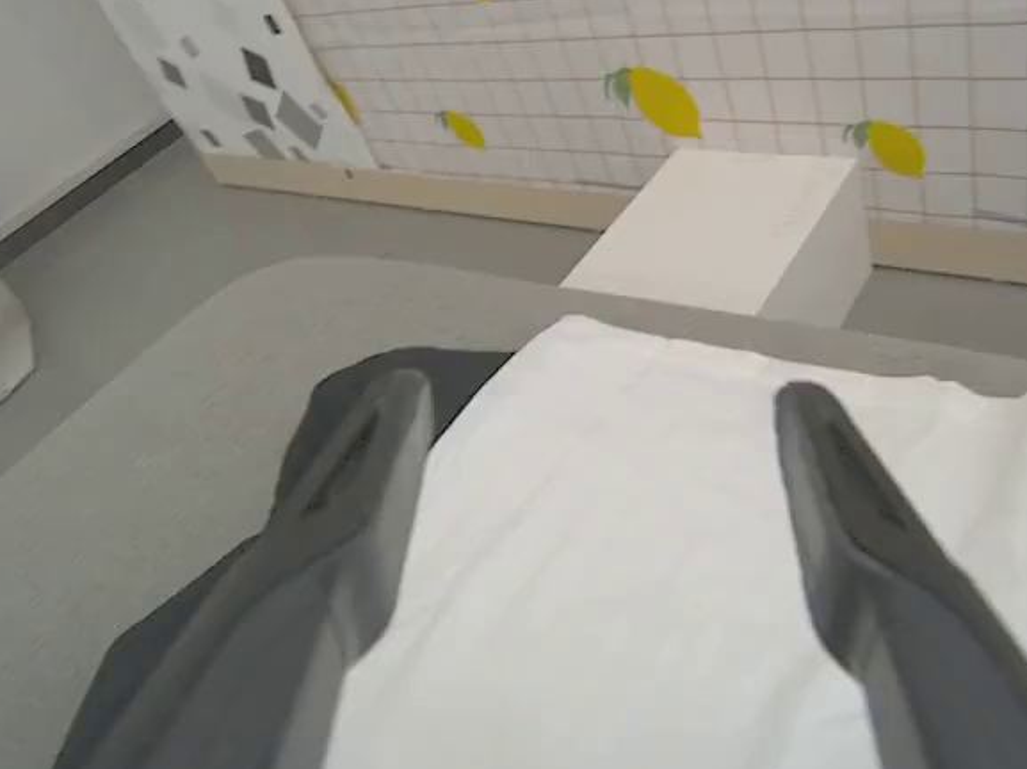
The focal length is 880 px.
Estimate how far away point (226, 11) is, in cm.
136.5
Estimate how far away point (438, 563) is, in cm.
36.0
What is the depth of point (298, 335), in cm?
56.2
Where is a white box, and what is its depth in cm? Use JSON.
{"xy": [739, 237], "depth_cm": 87.4}
